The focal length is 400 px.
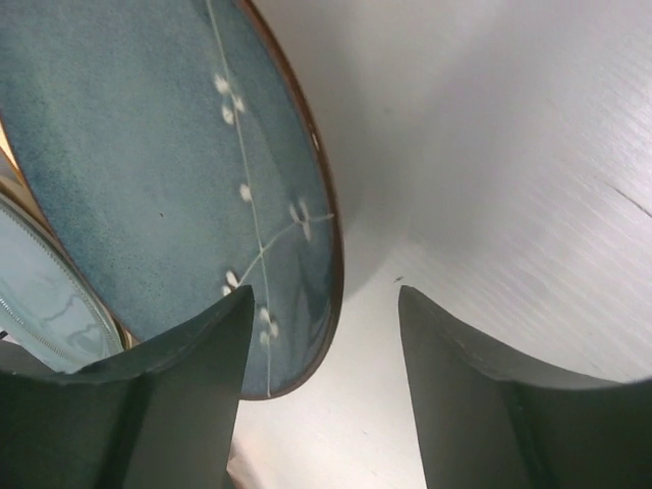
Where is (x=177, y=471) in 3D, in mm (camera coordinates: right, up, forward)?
(-30, -44, 79)

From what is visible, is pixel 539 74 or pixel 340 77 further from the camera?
pixel 340 77

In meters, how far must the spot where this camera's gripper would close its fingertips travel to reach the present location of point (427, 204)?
0.055

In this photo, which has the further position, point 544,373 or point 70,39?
point 70,39

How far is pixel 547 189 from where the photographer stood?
0.134m

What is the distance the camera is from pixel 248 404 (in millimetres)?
328

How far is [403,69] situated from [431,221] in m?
0.058

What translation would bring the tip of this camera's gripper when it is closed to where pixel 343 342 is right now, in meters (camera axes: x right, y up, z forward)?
(0.011, -0.035, 0.076)

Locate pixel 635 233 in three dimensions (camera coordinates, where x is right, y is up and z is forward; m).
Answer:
(0.101, 0.005, 0.128)

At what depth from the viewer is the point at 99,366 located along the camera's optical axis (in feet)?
0.249

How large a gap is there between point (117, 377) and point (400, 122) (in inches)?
4.76

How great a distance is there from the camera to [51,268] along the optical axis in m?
0.297

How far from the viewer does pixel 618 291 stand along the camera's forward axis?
0.461ft

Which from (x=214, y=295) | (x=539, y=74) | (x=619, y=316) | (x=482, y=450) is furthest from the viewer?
(x=214, y=295)

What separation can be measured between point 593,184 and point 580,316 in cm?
5.5

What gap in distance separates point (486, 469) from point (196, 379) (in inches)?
2.40

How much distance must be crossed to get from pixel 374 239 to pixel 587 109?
0.091 m

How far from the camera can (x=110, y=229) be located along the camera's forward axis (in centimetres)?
21.5

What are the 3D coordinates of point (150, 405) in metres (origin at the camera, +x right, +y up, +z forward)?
(-0.029, -0.026, 0.065)

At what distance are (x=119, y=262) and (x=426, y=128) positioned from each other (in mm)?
179

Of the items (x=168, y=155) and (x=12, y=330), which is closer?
(x=168, y=155)

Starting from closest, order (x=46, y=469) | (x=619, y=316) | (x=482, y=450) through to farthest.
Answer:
(x=46, y=469) < (x=482, y=450) < (x=619, y=316)

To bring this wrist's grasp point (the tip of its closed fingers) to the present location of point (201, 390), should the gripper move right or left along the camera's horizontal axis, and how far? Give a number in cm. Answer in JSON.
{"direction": "left", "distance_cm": 2.8}

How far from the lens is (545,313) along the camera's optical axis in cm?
15.8

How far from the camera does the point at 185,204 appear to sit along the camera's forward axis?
0.183 m

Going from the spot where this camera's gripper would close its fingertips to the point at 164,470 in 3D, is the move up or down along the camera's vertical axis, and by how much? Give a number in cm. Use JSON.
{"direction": "down", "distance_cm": 2.4}

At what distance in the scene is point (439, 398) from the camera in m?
0.097
